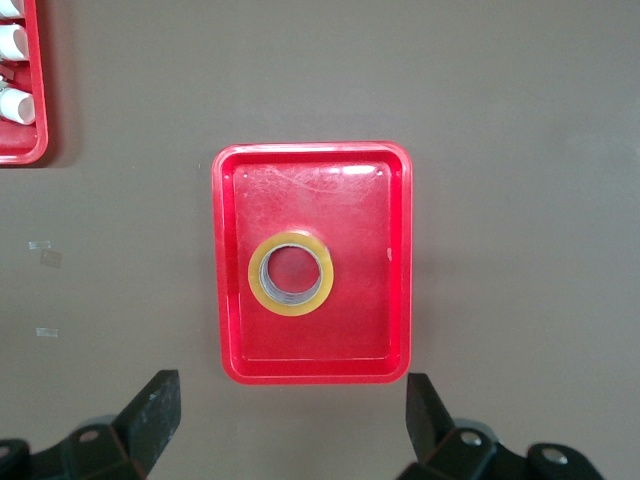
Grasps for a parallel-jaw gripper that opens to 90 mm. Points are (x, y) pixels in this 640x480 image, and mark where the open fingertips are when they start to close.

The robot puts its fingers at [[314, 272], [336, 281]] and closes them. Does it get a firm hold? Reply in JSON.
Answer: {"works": true}

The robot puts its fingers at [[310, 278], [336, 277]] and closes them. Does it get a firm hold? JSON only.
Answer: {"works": true}

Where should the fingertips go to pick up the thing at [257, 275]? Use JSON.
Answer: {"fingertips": [[249, 249], [276, 262]]}

